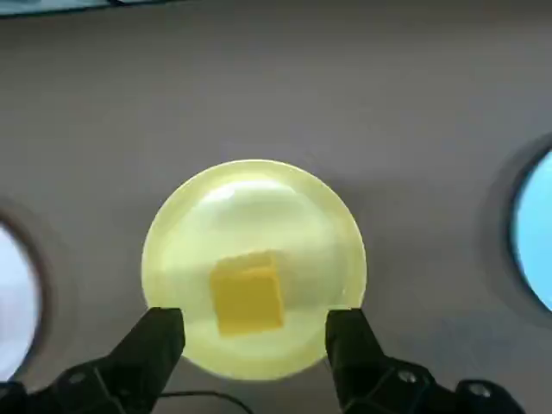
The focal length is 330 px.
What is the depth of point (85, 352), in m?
0.291
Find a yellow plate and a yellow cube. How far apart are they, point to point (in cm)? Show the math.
Yellow plate: pixel (247, 206), depth ≈ 28.4 cm
Yellow cube: pixel (246, 293), depth ≈ 23.8 cm
Offset in the image plane ≈ 6.3 cm
Depth offset = 28.4 − 23.8 = 4.6 cm
Straight-line distance = √(offset in the image plane² + depth offset²) = √(6.3² + 4.6²) = 7.8 cm
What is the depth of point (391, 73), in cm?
28.7
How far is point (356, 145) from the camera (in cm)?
28.9
